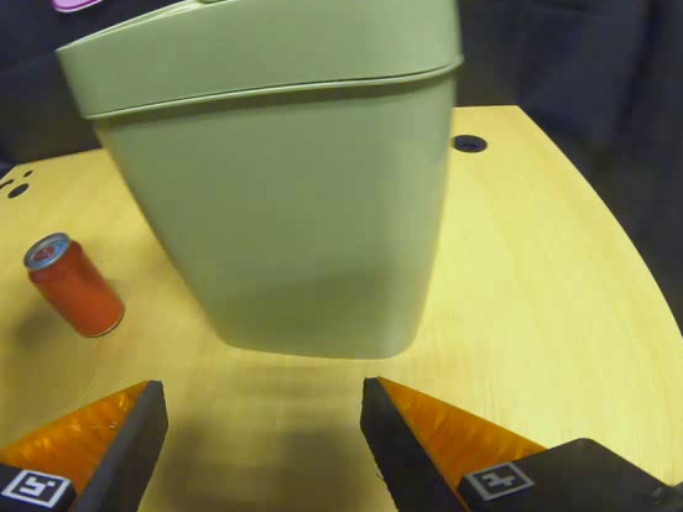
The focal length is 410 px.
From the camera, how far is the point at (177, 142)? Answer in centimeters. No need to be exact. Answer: 17
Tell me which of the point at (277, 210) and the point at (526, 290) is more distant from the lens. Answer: point at (526, 290)
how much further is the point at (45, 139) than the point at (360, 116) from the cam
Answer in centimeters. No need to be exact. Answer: 46
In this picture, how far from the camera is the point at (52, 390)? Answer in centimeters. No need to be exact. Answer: 30
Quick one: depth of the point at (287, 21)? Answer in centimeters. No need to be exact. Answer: 13
